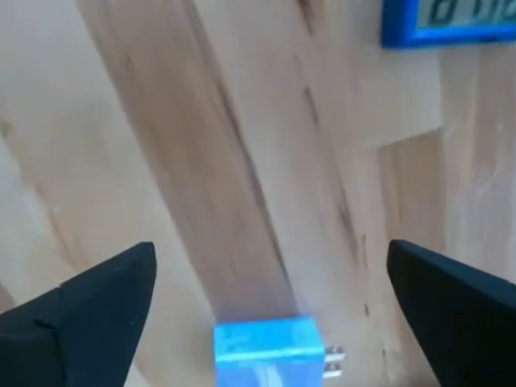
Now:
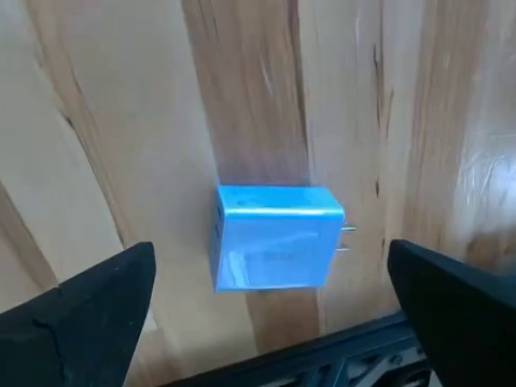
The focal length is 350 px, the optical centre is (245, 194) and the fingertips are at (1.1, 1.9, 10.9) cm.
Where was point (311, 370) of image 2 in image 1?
out of view
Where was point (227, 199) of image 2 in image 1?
[219, 345]
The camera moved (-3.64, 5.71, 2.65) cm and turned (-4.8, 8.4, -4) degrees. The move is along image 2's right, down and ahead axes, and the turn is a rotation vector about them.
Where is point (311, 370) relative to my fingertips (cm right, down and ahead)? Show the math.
In image 1: out of view, so can't triangulate
Depth by eye ≈ 22.8 cm
Right of the camera = (x - centre x) × depth / focal length = (311 - 245) × 22.8 / 350 = 4.3 cm
Down from the camera = (y - centre y) × depth / focal length = (370 - 194) × 22.8 / 350 = 11.5 cm
From the fingertips = (right, down, depth) - fingertips = (4.3, 11.5, 22.8) - (1.1, 1.9, 10.9) = (3.2, 9.6, 11.9) cm
Would closing now pinch that exact spot? no
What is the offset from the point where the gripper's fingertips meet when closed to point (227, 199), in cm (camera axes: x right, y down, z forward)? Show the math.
In image 1: (219, 345)
Lens distortion: small
Corrected for the turn = (219, 345) rotated by (4.8, -8.4, 4) degrees = (159, 311)
Disparity in y = 311 - 199 = 112 px
Pixels from centre = 311 - 194 = 117 px
Depth = (focal length × move down - pixels from centre × move ahead) / disparity = (350 × 5.71 - 117 × 2.65) / 112 = (1998.5 - 310.05) / 112 = 1688.45 / 112 = 15.1 cm
Right of the camera = (x - centre x) × depth / focal length = (227 - 245) × 15.1 / 350 = -0.8 cm
Down from the camera = (y - centre y) × depth / focal length = (199 - 194) × 15.1 / 350 = 0.2 cm
From the fingertips = (right, down, depth) - fingertips = (-0.8, 0.2, 15.1) - (1.1, 1.9, 10.9) = (-1.9, -1.7, 4.2) cm
Would closing now pinch that exact spot? no
